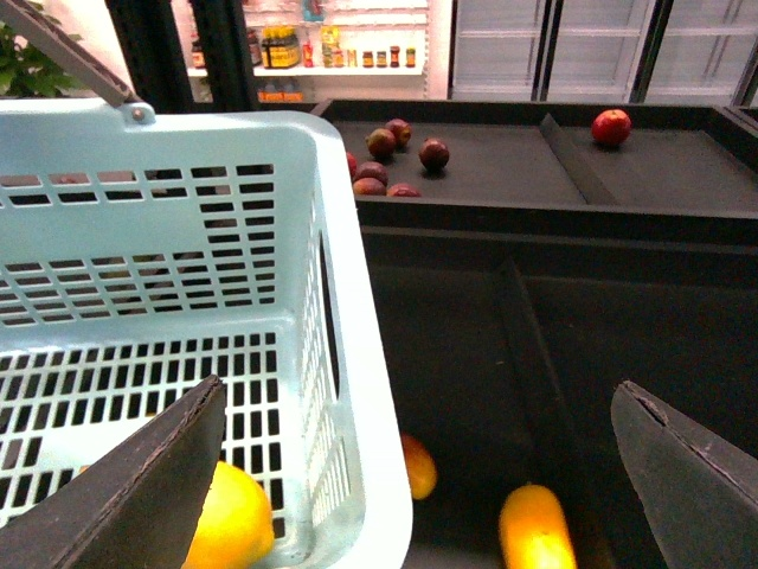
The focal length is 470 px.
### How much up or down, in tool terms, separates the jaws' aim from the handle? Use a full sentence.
To bring the jaws onto the handle vertically in the wrist view, the gripper should travel 4.2 cm up.

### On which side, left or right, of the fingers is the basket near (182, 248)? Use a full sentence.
In the photo, the basket is found to the left of the gripper.

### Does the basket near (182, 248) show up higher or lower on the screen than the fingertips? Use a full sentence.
In the image, the basket near (182, 248) appears higher than the fingertips.

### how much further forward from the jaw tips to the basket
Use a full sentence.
The approach depth from the fingertips to the basket is about 24.4 cm.

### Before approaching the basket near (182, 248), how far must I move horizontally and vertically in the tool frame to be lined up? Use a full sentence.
The sideways and vertical offset from the gripper's axis to the basket near (182, 248) is 15.6 cm to the left and 7.9 cm down.

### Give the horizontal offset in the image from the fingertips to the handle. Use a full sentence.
The left/right displacement of the handle relative to the tool tip is 16.3 cm to the left.

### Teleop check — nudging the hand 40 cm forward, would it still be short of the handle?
no

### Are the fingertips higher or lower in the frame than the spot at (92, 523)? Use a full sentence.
The fingertips are higher in the frame.

